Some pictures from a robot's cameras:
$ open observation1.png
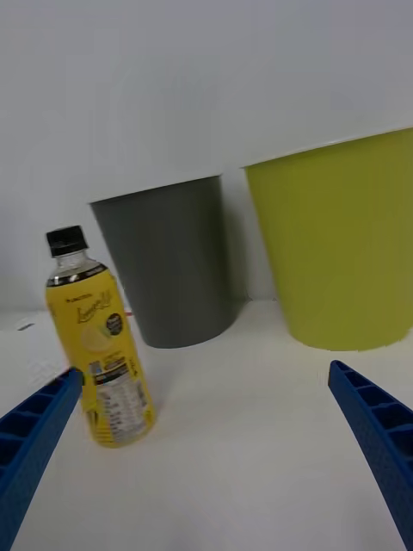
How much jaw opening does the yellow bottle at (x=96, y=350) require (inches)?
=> Approximately 2.3 in.
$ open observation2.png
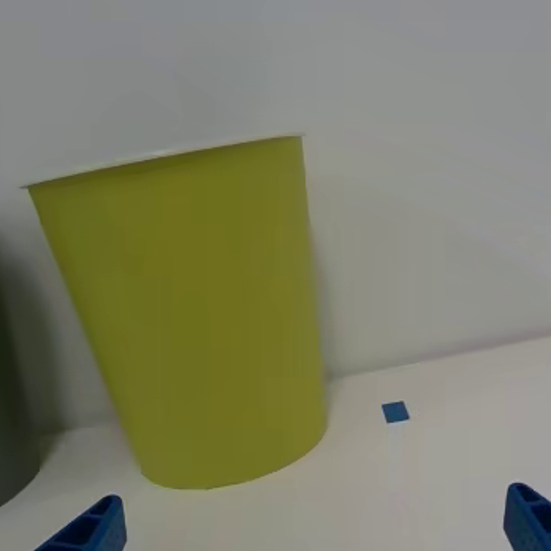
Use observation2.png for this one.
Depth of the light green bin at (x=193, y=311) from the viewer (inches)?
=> Somewhere near 16.0 in.
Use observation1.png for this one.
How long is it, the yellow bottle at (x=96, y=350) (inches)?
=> It's about 8.1 in long.
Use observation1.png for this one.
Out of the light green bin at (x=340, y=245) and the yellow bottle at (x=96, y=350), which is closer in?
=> the yellow bottle
